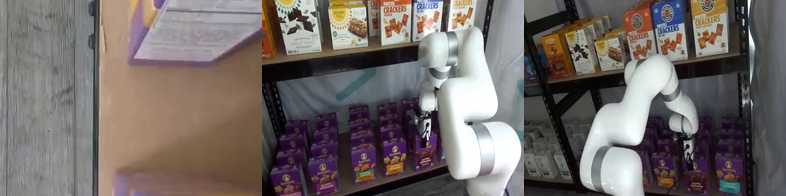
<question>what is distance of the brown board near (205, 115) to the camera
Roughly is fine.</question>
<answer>The distance from the camera to the brown board near (205, 115) is 31 cm.</answer>
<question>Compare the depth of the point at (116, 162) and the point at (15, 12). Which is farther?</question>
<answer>When the point at (116, 162) and the point at (15, 12) are compared by camera distance, the farther is the point at (15, 12).</answer>
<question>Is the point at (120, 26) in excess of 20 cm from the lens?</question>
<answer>Yes</answer>
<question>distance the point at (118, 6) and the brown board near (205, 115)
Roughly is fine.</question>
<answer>A string stretched from the point at (118, 6) to the brown board near (205, 115) would measure 8 cm.</answer>
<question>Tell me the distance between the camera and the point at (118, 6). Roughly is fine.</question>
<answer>The scene depth at the point at (118, 6) is 32 cm.</answer>
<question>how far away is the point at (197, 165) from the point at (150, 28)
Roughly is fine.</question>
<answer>A straight line from the point at (150, 28) to the point at (197, 165) would be 12 cm long.</answer>
